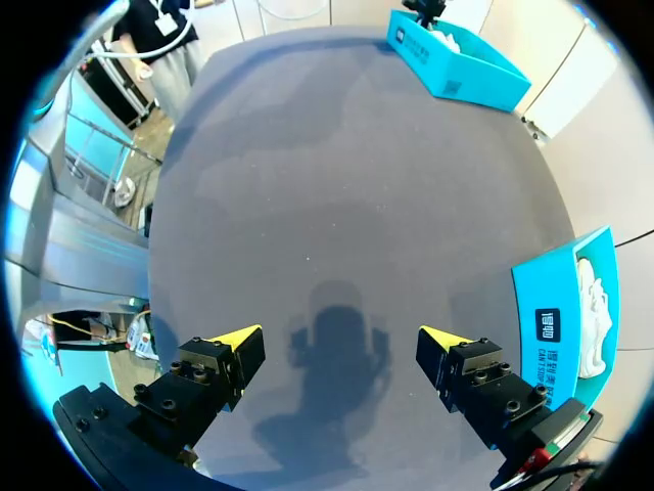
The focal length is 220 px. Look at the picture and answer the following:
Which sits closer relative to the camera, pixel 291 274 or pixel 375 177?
pixel 291 274

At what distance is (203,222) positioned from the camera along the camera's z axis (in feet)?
0.98

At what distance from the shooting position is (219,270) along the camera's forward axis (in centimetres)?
28.4

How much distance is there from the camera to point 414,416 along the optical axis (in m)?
0.24

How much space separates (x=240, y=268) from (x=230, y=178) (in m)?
0.16

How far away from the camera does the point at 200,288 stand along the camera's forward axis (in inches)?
10.90

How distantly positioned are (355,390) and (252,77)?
70.8 cm

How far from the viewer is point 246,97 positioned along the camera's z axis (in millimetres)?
368

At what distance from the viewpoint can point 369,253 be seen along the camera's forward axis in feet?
0.96

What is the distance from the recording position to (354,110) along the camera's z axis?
1.160 ft

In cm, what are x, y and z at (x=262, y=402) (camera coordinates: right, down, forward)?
(-11.5, 22.0, 24.3)

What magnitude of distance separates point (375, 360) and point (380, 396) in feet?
0.19

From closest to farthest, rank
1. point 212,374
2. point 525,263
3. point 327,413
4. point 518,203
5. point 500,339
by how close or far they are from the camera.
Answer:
1. point 212,374
2. point 327,413
3. point 500,339
4. point 525,263
5. point 518,203

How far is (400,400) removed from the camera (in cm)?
24.7

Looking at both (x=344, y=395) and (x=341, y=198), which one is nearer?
(x=344, y=395)

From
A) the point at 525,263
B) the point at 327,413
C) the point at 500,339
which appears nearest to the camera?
the point at 327,413

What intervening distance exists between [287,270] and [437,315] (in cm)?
22.0

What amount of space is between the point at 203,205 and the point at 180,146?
203mm

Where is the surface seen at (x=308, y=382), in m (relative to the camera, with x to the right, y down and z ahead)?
(-0.045, 0.177, 0.253)

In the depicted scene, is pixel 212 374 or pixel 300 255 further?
pixel 300 255

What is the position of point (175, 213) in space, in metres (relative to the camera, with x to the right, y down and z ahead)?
(-0.303, -0.070, 0.304)

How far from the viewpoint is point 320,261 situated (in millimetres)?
290

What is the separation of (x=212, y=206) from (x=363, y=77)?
1.432ft
